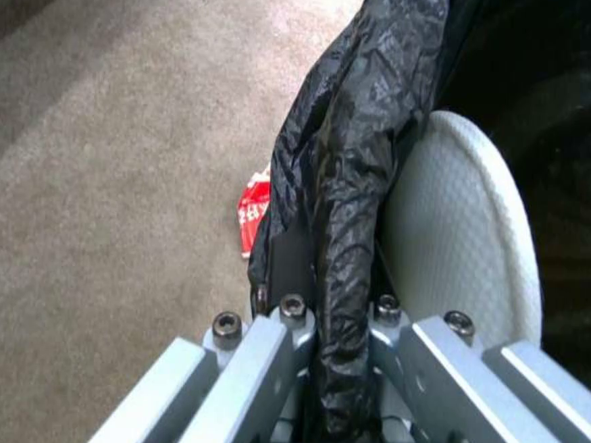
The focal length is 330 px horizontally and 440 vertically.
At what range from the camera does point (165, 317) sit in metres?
0.43

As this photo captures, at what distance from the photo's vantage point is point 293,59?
72.3cm

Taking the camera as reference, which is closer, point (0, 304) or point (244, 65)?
point (0, 304)

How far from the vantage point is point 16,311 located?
38.2 centimetres

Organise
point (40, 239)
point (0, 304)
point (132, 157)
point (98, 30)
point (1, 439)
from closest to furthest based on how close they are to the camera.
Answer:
1. point (1, 439)
2. point (0, 304)
3. point (40, 239)
4. point (132, 157)
5. point (98, 30)

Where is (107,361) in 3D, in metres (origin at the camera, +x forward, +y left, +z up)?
(0.390, 0.228, -0.127)

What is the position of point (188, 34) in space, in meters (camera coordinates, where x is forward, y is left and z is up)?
(0.659, 0.214, 0.281)

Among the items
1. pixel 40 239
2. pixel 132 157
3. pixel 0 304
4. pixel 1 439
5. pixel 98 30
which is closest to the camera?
pixel 1 439

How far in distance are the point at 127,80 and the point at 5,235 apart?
10.49 inches

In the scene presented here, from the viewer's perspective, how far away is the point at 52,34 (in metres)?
0.57

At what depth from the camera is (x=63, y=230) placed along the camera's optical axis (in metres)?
0.44

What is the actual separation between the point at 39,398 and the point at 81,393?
4.1cm

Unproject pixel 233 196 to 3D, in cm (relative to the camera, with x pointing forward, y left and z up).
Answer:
(54.1, 10.2, 3.0)

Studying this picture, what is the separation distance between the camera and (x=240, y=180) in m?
0.56

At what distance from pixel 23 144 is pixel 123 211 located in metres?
0.16

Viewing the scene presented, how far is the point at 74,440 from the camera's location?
0.35m

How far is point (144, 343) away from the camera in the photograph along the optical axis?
0.41 metres

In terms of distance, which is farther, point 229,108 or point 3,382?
point 229,108

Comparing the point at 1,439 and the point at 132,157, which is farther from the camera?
the point at 132,157

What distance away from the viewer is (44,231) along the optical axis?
1.411 ft

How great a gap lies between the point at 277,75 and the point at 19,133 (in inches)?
17.48

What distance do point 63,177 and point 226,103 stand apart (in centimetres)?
28.0
